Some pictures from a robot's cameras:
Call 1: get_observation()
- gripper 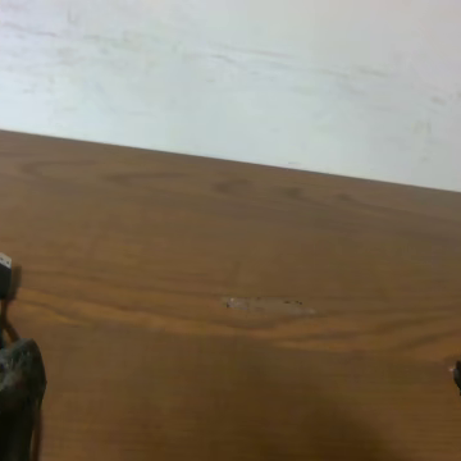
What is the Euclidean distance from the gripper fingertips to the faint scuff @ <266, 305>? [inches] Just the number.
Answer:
10.6
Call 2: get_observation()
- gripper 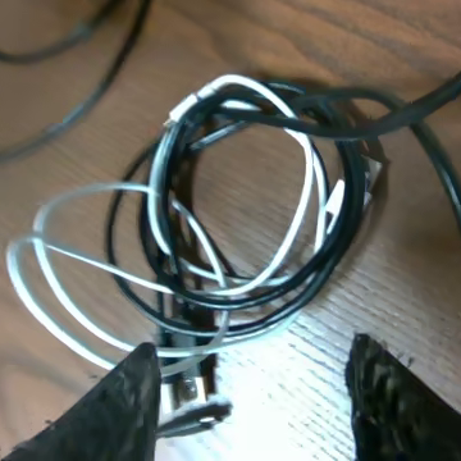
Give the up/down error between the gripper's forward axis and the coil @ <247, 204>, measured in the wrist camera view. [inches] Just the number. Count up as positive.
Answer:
0.1
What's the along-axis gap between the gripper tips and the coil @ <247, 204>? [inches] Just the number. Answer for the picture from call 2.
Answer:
4.1
